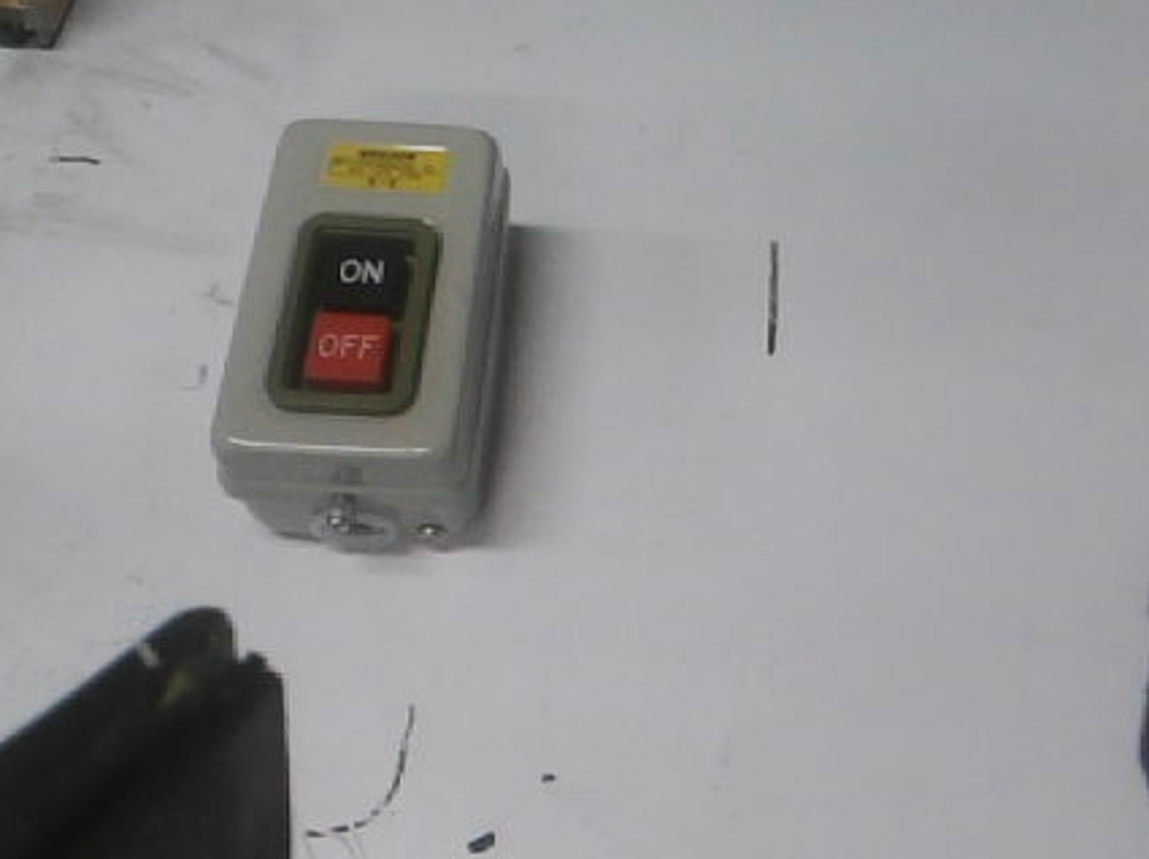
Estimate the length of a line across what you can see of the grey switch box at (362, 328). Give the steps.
Actual size ≈ 10.6 cm
Edge pixels: (338, 547), (386, 126)
Size in pixels = sqrt((386 - 338)^2 + (547 - 126)^2) = 424 px
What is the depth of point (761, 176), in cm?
40.2
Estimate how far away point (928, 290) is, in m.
0.384
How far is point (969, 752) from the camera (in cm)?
31.7
